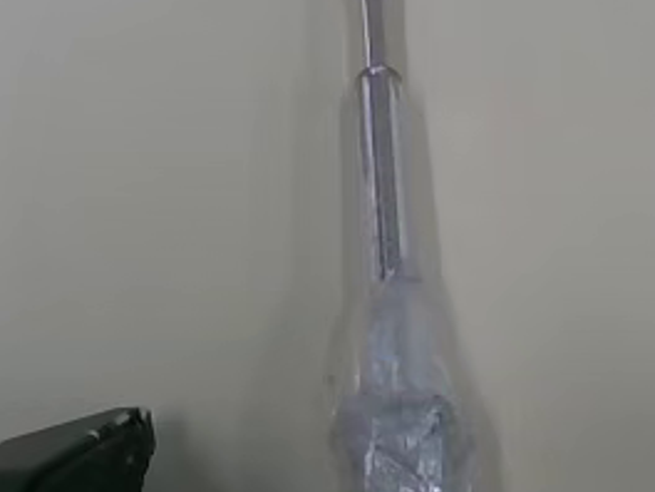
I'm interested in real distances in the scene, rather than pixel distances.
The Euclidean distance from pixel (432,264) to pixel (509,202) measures 1 cm.
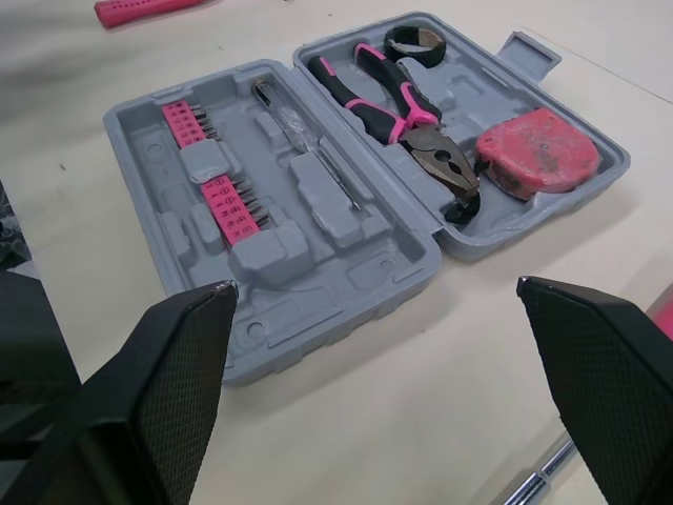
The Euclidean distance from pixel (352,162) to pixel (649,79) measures 24 cm.
